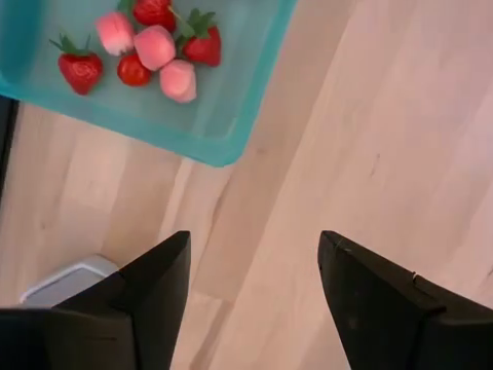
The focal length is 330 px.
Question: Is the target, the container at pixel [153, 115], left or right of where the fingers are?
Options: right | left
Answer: left

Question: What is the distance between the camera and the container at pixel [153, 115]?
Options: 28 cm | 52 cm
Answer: 28 cm

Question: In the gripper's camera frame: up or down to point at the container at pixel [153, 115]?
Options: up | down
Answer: up

